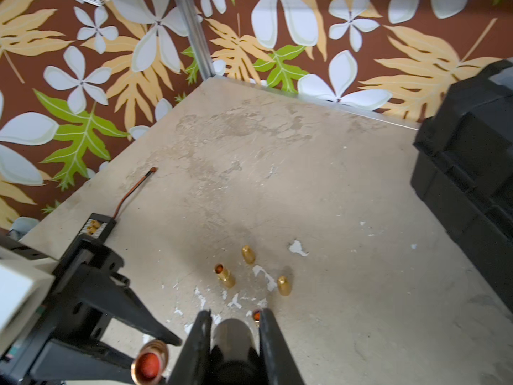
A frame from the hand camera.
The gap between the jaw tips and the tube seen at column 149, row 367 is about 7.2 cm.
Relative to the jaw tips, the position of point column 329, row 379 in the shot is lower.
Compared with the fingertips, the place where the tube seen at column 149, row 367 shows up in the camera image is lower.
